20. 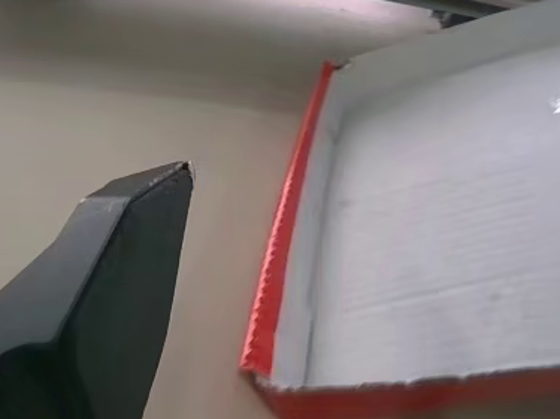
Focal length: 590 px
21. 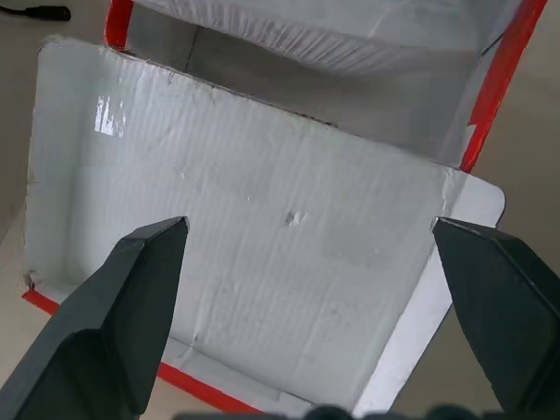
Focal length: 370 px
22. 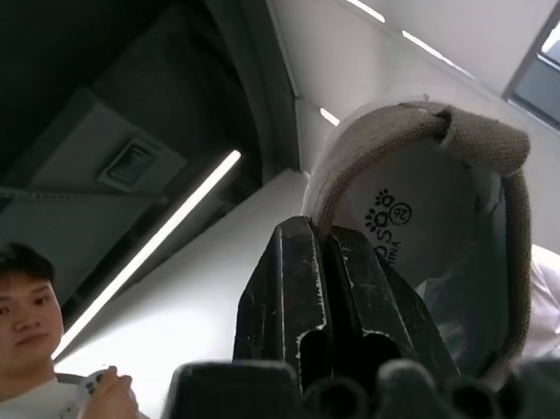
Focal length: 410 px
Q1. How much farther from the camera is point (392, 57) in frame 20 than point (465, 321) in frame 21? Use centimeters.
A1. 23.2 centimeters

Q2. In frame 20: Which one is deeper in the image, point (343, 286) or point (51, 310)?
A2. point (343, 286)

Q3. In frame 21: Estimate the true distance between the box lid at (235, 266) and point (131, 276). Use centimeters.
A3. around 12.1 centimeters

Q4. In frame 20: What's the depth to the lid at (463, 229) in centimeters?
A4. around 19.9 centimeters

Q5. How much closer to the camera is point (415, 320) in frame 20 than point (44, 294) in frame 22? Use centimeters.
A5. 57.5 centimeters

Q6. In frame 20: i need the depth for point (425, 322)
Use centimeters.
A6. around 17.7 centimeters

